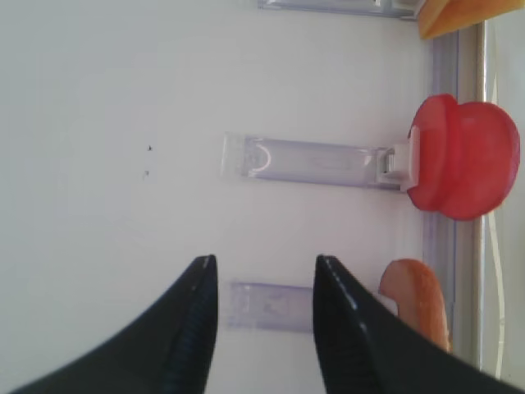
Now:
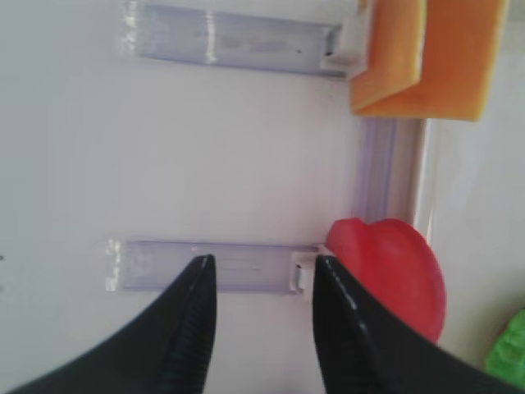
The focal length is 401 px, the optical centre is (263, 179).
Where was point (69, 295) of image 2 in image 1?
[197, 181]
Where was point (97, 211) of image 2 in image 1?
[221, 117]
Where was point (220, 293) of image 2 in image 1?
[315, 185]
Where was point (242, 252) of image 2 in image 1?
[333, 152]
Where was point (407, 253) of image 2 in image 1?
[477, 109]
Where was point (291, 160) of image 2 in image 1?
[372, 80]
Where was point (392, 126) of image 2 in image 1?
[455, 53]
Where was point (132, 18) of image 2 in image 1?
out of view
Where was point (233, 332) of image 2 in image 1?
[326, 218]
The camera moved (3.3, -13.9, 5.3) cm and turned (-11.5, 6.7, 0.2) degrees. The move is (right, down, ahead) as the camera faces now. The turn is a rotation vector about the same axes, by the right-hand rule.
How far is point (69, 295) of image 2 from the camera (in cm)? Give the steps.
Match in image 1: (197, 181)
Lens distortion: small
With the camera's turn undone = (197, 181) rotated by (11.5, -6.7, -0.2) degrees = (146, 99)
Parallax in y = 99 - 295 = -196 px
Pixels from centre = 99 - 179 = -80 px
Depth = (focal length * move down - pixels from centre * move ahead) / parallax = (401 * (-13.9) - (-80) * 5.3) / (-196) = (-5573.9 - (-424)) / (-196) = -5149.9 / (-196) = 26.3 cm
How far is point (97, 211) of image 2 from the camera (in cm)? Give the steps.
Match in image 1: (221, 117)
Lens distortion: small
With the camera's turn undone = (221, 117) rotated by (11.5, -6.7, -0.2) degrees = (169, 29)
Parallax in y = 29 - 211 = -182 px
Pixels from centre = 29 - 179 = -150 px
Depth = (focal length * move down - pixels from centre * move ahead) / parallax = (401 * (-13.9) - (-150) * 5.3) / (-182) = (-5573.9 - (-795)) / (-182) = -4778.9 / (-182) = 26.3 cm
